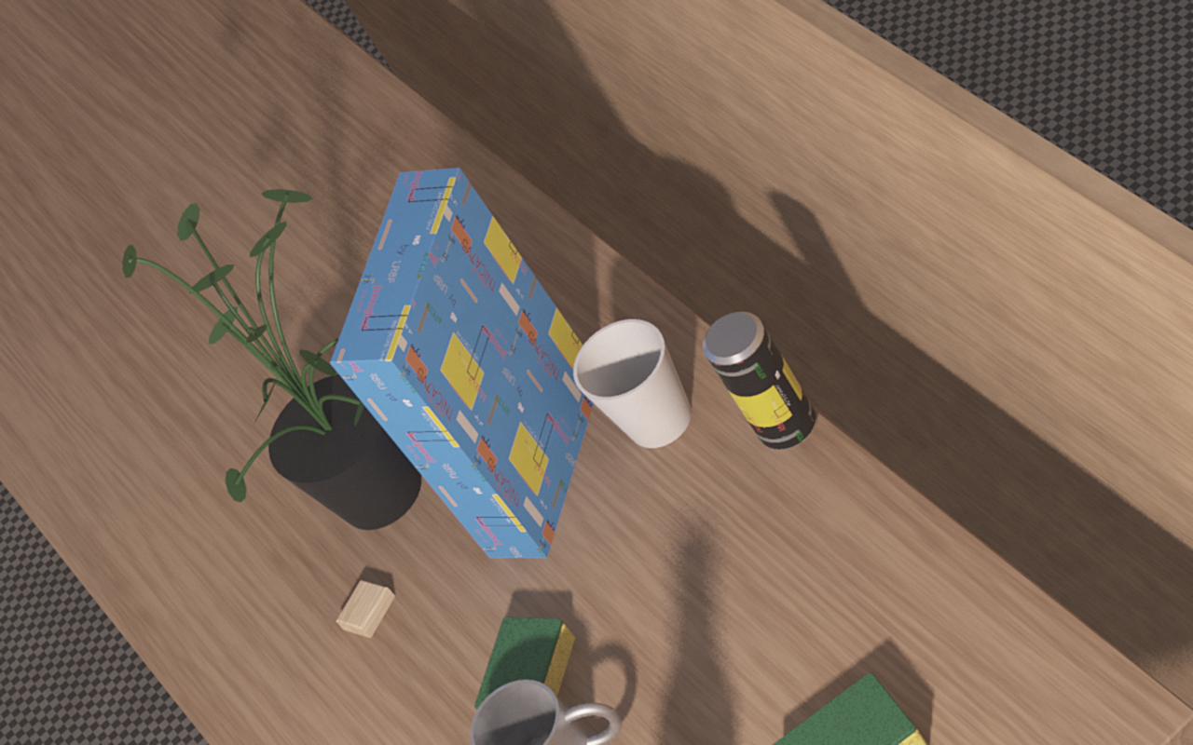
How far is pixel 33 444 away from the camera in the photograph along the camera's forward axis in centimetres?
265.8

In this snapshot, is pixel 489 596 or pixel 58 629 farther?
pixel 58 629

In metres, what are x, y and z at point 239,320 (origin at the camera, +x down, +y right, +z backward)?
(-0.044, -0.301, -2.256)

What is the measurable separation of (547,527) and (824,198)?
37.1cm

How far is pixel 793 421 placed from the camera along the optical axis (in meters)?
2.232

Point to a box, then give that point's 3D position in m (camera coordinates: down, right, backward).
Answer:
[467,364], at (-0.006, -0.106, -2.188)

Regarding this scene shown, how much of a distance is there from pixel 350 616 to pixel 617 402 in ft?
1.006

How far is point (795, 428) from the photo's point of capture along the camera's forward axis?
223.8 centimetres

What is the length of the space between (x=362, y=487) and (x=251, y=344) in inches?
6.77

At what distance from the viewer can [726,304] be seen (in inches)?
117.78

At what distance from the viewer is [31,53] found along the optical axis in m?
3.057

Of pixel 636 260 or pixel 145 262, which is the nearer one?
pixel 145 262

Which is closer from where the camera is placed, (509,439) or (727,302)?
(509,439)

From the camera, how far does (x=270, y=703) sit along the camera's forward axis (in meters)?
2.329

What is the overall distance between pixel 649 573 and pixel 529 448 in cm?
14.9

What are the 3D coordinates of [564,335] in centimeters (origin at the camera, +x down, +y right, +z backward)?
(-3.2, -2.8, -233.5)

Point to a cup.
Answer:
[634,382]

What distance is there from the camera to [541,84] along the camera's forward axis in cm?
292.4

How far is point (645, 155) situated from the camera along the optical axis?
2763mm
